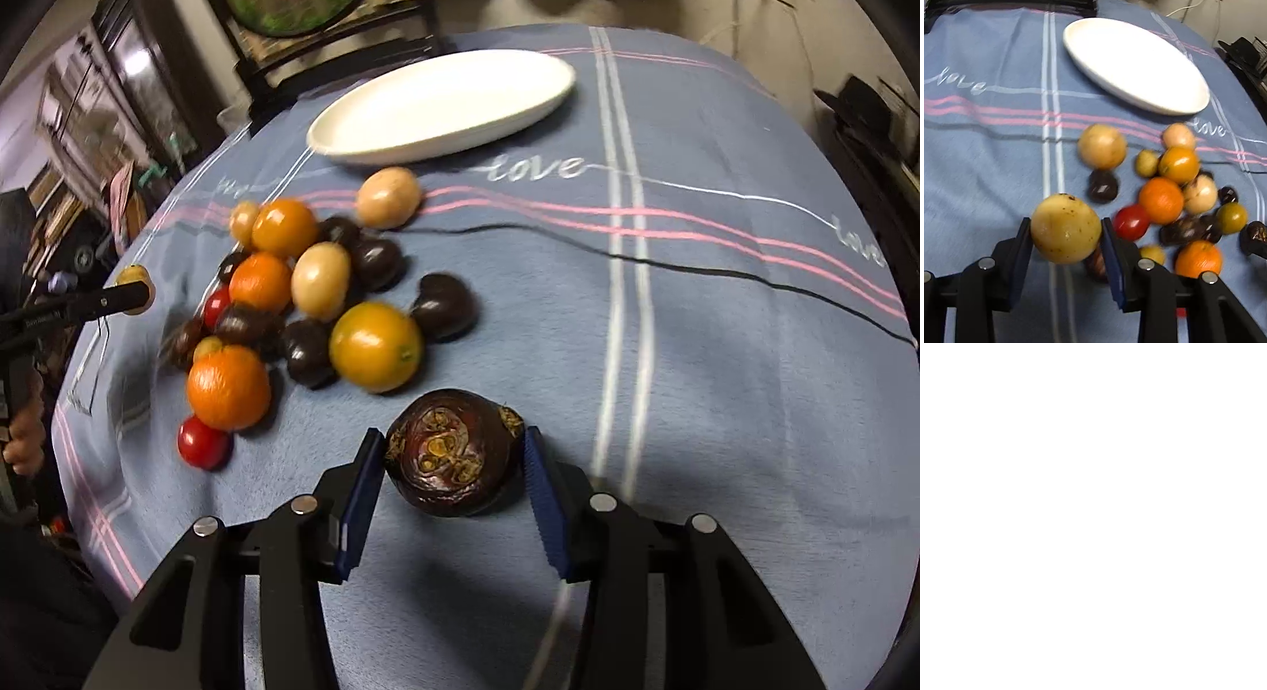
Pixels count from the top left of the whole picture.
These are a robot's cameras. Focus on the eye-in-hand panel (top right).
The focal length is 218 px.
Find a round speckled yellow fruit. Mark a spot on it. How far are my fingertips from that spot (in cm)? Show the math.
Where the fingertips would meet: pixel (1064, 223), depth ≈ 13.1 cm
Round speckled yellow fruit: pixel (1065, 236), depth ≈ 9.7 cm
Forward = object depth - fingertip depth = 9.7 - 13.1 = -3.4 cm
Right of the fingertips ≈ 0.0 cm
Down from the fingertips ≈ -0.3 cm
Total distance = √(forward² + right² + down²) = √((-3.4)² + 0.0² + (-0.3)²) = 3.4 cm
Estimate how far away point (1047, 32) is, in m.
0.332
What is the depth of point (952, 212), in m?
0.159
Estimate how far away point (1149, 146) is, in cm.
24.4
